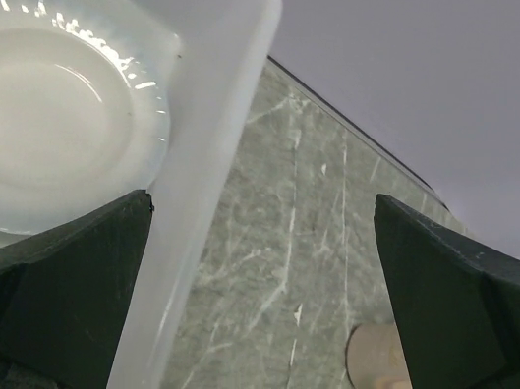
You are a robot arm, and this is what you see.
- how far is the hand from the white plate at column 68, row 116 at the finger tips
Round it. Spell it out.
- Twenty-five centimetres.
